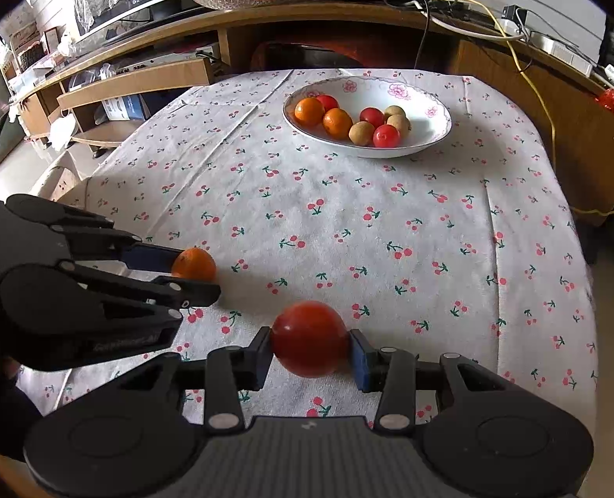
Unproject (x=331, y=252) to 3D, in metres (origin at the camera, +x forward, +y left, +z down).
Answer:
(0.215, -0.018, 0.002)

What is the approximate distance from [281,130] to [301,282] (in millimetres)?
207

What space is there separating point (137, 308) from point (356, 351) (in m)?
0.096

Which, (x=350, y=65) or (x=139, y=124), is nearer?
(x=350, y=65)

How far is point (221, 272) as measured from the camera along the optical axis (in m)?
0.213

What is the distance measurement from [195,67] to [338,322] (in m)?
0.527

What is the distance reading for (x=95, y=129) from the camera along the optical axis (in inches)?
30.01

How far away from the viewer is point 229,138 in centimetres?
32.5

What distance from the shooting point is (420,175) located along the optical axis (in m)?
0.260

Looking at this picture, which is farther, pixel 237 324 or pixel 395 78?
pixel 395 78

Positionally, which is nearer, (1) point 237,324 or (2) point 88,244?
(2) point 88,244

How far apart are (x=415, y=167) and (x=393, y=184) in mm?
39

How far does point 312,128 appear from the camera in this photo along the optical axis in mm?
285

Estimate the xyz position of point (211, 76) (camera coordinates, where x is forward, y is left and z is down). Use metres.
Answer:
(0.452, 0.176, -0.324)

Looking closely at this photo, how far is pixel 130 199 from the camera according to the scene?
27.5cm

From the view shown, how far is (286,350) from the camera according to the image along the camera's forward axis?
127 mm

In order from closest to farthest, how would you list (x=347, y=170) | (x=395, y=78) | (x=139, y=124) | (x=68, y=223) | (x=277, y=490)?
1. (x=277, y=490)
2. (x=68, y=223)
3. (x=347, y=170)
4. (x=395, y=78)
5. (x=139, y=124)

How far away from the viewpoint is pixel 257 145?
0.310 m

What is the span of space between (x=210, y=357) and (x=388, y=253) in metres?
0.157

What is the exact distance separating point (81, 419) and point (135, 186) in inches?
12.03

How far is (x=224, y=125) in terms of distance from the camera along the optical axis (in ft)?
1.135

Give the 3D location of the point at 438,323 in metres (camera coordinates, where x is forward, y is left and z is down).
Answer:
(0.174, -0.087, 0.048)

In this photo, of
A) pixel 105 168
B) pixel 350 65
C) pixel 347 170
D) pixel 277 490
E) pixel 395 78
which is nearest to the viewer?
pixel 277 490
